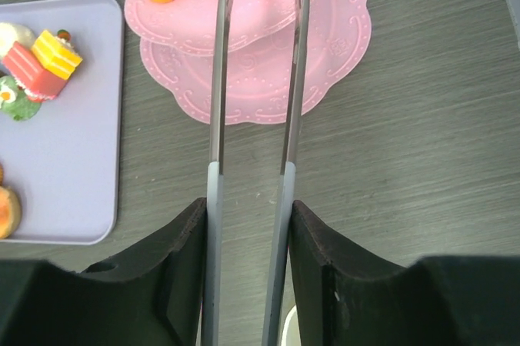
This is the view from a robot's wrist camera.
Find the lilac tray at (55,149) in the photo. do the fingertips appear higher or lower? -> lower
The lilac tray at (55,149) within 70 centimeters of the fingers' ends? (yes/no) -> yes
